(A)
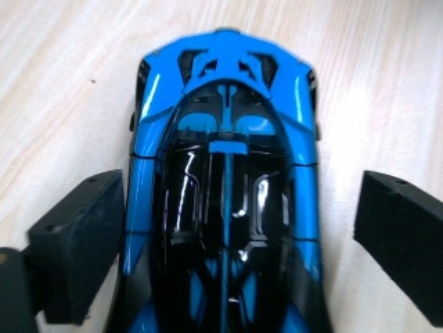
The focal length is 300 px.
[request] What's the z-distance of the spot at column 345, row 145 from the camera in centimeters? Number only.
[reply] 13
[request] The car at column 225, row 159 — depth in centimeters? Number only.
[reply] 8
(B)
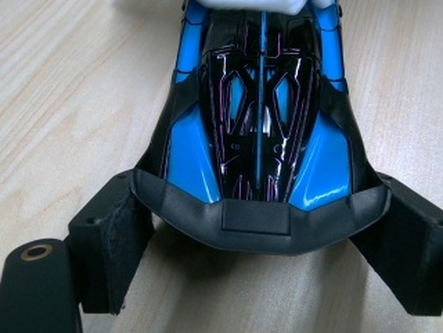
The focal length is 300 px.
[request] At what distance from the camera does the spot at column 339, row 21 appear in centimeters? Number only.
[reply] 10
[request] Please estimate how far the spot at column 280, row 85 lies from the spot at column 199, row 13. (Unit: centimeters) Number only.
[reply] 4
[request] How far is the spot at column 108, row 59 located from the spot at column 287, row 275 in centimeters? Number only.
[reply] 13
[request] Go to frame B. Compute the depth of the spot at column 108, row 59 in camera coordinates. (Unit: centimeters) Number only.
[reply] 14
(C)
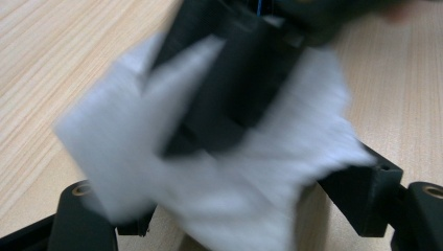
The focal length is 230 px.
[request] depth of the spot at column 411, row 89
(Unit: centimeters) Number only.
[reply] 12
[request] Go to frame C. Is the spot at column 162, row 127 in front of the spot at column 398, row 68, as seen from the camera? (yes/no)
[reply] Yes
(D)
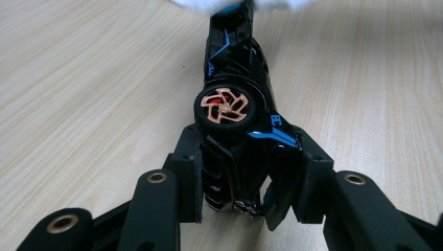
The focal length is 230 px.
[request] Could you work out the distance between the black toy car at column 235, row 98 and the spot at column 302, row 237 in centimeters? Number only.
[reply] 8
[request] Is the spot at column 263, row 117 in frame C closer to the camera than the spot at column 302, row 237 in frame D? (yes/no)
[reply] Yes
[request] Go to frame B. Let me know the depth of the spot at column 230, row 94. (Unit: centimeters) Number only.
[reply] 8
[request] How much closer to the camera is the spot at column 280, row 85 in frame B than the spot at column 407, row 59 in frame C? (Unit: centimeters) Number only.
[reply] 5
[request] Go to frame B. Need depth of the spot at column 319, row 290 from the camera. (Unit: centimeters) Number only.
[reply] 10
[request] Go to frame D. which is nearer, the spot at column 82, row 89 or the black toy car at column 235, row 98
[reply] black toy car at column 235, row 98
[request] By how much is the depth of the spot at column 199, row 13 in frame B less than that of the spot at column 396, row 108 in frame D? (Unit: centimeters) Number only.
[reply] 6
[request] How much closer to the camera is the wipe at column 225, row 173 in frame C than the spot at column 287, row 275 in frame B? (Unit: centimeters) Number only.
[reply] 5
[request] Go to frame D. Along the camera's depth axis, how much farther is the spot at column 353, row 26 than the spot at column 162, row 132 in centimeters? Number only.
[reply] 7
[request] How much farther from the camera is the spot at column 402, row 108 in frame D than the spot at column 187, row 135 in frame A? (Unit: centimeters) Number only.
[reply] 8
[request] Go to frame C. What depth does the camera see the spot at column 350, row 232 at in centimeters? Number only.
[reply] 9
